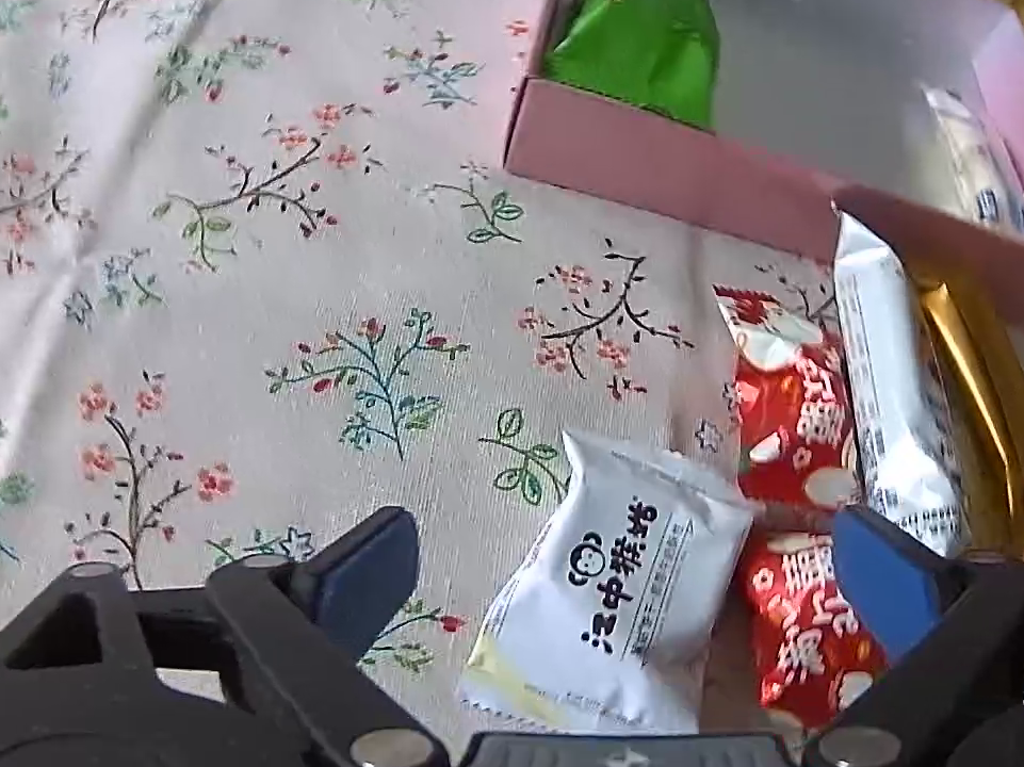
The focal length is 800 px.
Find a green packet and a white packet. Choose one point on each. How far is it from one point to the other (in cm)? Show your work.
Green packet: pixel (641, 36), depth ≈ 23.9 cm
White packet: pixel (619, 633), depth ≈ 18.6 cm
Gap in the image plane ≈ 16.8 cm
Depth gap = 23.9 - 18.6 = 5.3 cm
Straight-line distance = sqrt(gap in the image plane^2 + depth gap^2) = sqrt(16.8^2 + 5.3^2) = 17.6 cm
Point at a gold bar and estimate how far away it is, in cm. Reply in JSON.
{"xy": [993, 400], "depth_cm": 23.5}
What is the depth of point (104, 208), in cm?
21.5
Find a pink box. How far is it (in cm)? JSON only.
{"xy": [735, 184], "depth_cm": 26.1}
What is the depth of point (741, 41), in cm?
34.9
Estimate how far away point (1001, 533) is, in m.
0.218
